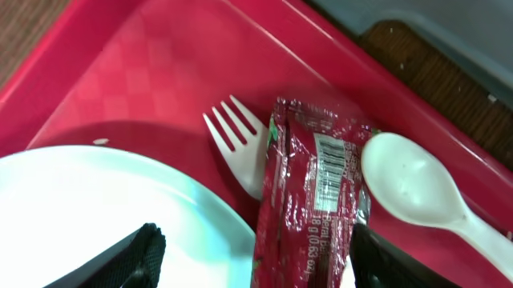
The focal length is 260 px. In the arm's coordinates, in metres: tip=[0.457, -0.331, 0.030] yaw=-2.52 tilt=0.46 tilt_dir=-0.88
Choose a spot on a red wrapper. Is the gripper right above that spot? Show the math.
Red wrapper: at (314, 184)
Spot straight below the gripper: (254, 233)
Gap right in the picture ≈ 0.022 m
Gap up in the picture ≈ 0.019 m
Picture right, in the arm's axes = (cos(yaw), sin(yaw)) = (cos(-2.52), sin(-2.52)) = (-0.813, -0.582)
Picture up, in the arm's axes = (-sin(yaw), cos(yaw)) = (0.582, -0.813)
Move = gap right * picture right + gap up * picture up = 0.022 * (-0.813, -0.582) + 0.019 * (0.582, -0.813) = (-0.007, -0.028) m
Goal = tip + move = (0.457, -0.331) + (-0.007, -0.028) = (0.450, -0.359) m
Distance to move = sqrt((-0.007)^2 + (-0.028)^2) = 0.029 m
Lined up (within 0.02 m)? 0.029 >= 0.02, so no
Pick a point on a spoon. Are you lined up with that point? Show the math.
Spoon: at (410, 182)
Spot straight below the gripper: (254, 233)
Gap right in the picture ≈ 0.068 m
Gap up in the picture ≈ 0.018 m
Picture right, in the arm's axes = (cos(yaw), sin(yaw)) = (cos(-2.52), sin(-2.52)) = (-0.813, -0.582)
Picture up, in the arm's axes = (-sin(yaw), cos(yaw)) = (0.582, -0.813)
Move = gap right * picture right + gap up * picture up = 0.068 * (-0.813, -0.582) + 0.018 * (0.582, -0.813) = (-0.045, -0.054) m
Goal = tip + move = (0.457, -0.331) + (-0.045, -0.054) = (0.412, -0.385) m
Distance to move = sqrt((-0.045)^2 + (-0.054)^2) = 0.070 m
Lined up (within 0.02 m)? 0.070 >= 0.02, so no
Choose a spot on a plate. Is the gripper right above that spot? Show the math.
Plate: at (82, 191)
Spot straight below the gripper: (254, 233)
Gap right in the picture ≈ -0.077 m
Gap up in the picture ≈ 0.012 m
Picture right, in the arm's axes = (cos(yaw), sin(yaw)) = (cos(-2.52), sin(-2.52)) = (-0.813, -0.582)
Picture up, in the arm's axes = (-sin(yaw), cos(yaw)) = (0.582, -0.813)
Move = gap right * picture right + gap up * picture up = -0.077 * (-0.813, -0.582) + 0.012 * (0.582, -0.813) = (0.070, 0.035) m
Goal = tip + move = (0.457, -0.331) + (0.070, 0.035) = (0.527, -0.296) m
Distance to move = sqrt(0.070^2 + 0.035^2) = 0.078 m
Lined up (within 0.02 m)? 0.078 >= 0.02, so no
